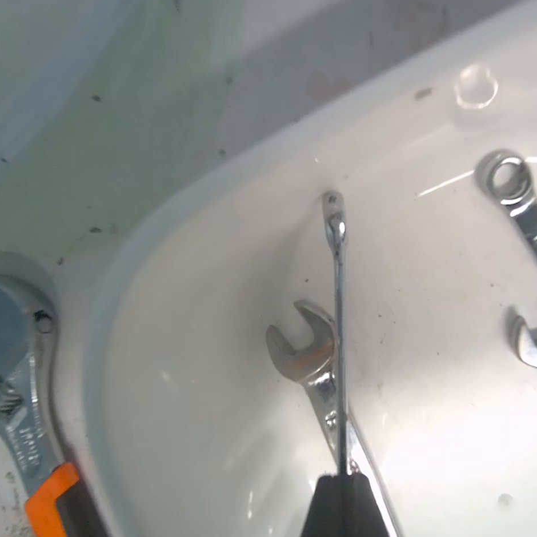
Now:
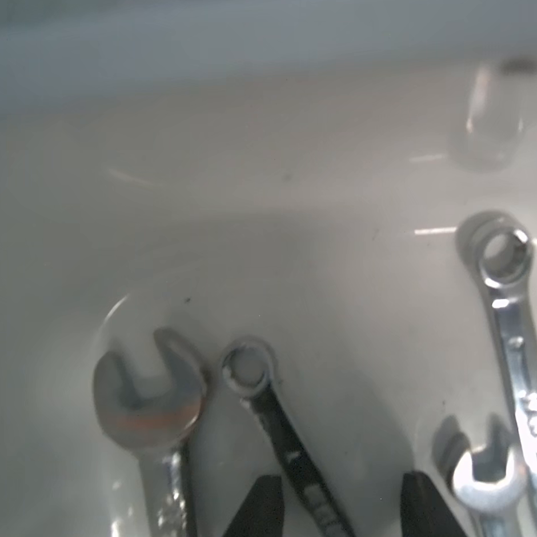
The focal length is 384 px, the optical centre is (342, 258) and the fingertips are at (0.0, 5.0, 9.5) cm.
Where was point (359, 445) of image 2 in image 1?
[446, 345]
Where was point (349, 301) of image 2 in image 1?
[410, 246]
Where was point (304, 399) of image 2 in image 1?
[399, 323]
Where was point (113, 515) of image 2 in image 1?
[296, 428]
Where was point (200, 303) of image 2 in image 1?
[315, 279]
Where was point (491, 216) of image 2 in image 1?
[492, 155]
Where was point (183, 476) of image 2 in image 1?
[333, 391]
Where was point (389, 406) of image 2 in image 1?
[460, 312]
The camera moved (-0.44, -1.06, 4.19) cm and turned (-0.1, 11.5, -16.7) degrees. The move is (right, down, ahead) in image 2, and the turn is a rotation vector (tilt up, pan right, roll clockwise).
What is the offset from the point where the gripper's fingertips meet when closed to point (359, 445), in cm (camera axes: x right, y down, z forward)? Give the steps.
Same point in image 1: (446, 345)
Lens distortion: small
With the camera's turn undone = (446, 345) rotated by (0.1, -11.5, 16.7) degrees = (339, 357)
Parallax in y = 357 - 445 = -88 px
Pixels from centre = 357 - 258 = 99 px
Depth = (focal length * move down - pixels from centre * move ahead) / parallax = (384 * (-1.06) - 99 * 4.19) / (-88) = (-407.04 - 414.81) / (-88) = -821.85 / (-88) = 9.3 cm
Right of the camera ≈ 0.4 cm
Down from the camera ≈ 4.2 cm
Offset = (right, down, depth) - fingertips = (0.4, 4.2, 9.3) - (0.0, 5.0, 9.5) = (0.4, -0.8, -0.2) cm
Would closing now pinch that exact spot? yes
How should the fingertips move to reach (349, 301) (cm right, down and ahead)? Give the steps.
Same point in image 1: (410, 246)
Lens distortion: small, but non-square pixels can throw off triangulation
Depth by eye ≈ 9.1 cm
Right of the camera = (x - centre x) * depth / focal length = (349 - 342) * 9.1 / 384 = 0.2 cm
Down from the camera = (y - centre y) * depth / focal length = (301 - 258) * 9.1 / 384 = 1.0 cm
Offset = (right, down, depth) - fingertips = (0.2, 1.0, 9.1) - (0.0, 5.0, 9.5) = (0.2, -4.0, -0.4) cm
Would closing now pinch that exact spot? no
